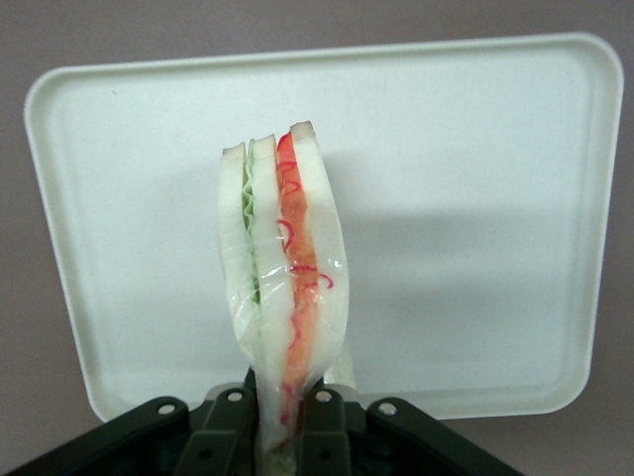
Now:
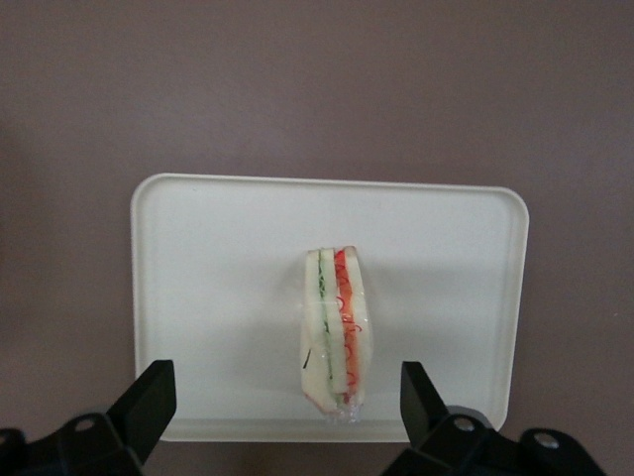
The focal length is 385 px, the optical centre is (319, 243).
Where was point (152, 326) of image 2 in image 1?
[90, 291]
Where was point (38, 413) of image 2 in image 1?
out of view
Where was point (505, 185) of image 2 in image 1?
[585, 28]
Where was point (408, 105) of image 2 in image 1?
out of view
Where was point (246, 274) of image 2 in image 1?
[203, 208]
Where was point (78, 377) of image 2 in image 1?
[13, 362]
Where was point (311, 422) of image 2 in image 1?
hidden
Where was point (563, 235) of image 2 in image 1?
out of view
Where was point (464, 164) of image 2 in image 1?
[514, 3]
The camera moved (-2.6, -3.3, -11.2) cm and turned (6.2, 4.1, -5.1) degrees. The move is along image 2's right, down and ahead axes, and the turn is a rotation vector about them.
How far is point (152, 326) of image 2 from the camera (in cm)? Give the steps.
Match in image 1: (90, 291)
Lens distortion: small
With the camera's turn undone = (90, 291) rotated by (-6.2, -4.1, 5.1) degrees = (41, 314)
Disparity in x = 41 − 152 = -111 px
Pixels from centre = 41 − 319 = -278 px
Depth = (focal length × move right − pixels from centre × move ahead) / disparity = (385 × (-2.6) − (-278) × (-11.2)) / (-111) = (-1001 − 3113.6) / (-111) = -4114.6 / (-111) = 37.1 cm
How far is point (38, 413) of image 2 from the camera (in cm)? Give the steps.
Match in image 1: out of view, so can't triangulate
Depth ≈ 38.1 cm
